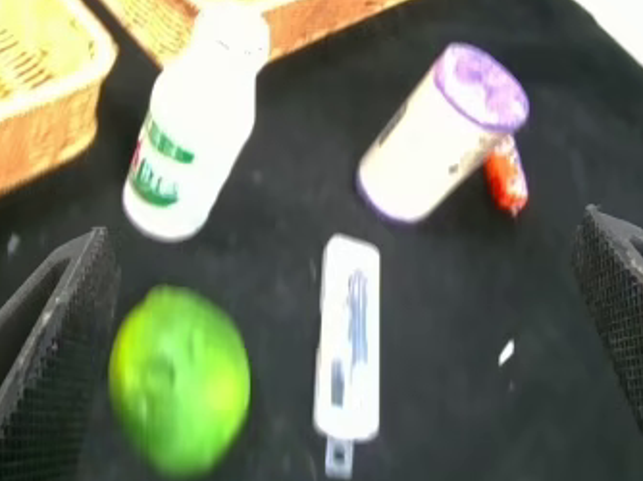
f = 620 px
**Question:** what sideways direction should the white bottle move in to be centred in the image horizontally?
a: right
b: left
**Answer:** a: right

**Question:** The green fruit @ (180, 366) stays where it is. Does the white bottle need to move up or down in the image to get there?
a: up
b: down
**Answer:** b: down

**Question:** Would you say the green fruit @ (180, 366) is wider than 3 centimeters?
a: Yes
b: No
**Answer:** a: Yes

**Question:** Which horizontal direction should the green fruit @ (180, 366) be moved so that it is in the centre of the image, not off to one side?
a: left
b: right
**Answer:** b: right

